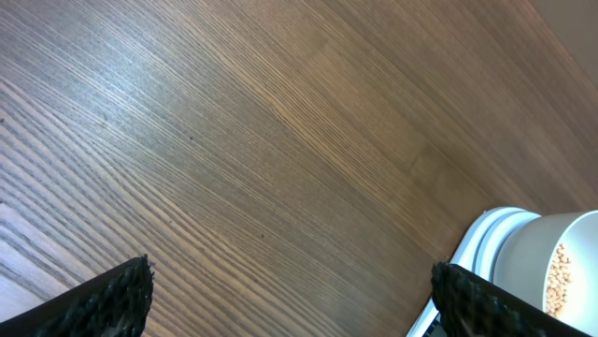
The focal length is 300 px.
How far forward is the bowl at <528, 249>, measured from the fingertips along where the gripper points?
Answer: That'd be 156 mm.
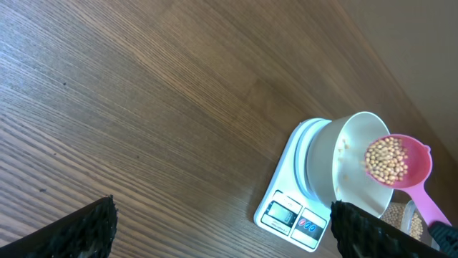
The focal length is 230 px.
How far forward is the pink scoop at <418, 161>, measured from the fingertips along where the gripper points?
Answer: That'd be 179 mm.
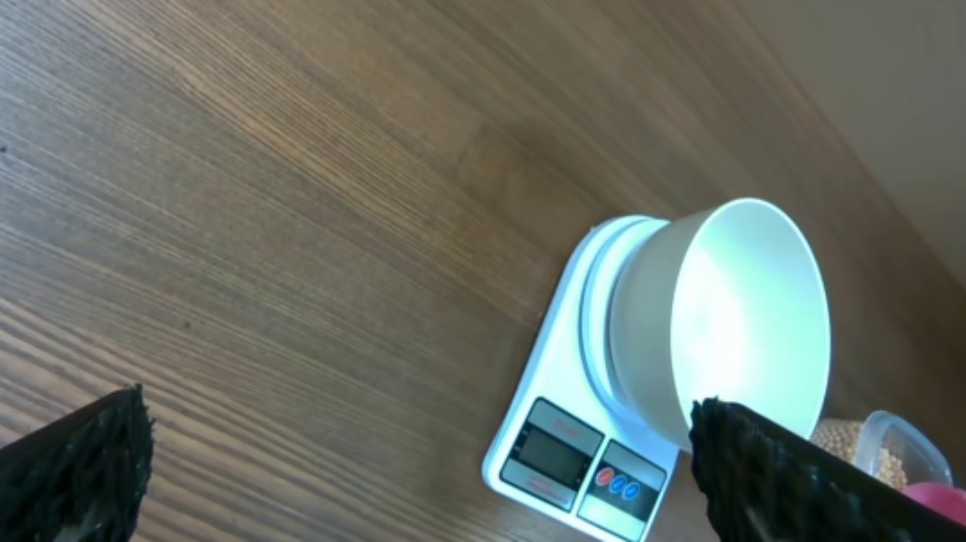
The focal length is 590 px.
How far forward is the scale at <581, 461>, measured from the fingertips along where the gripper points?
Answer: That'd be 201 mm.
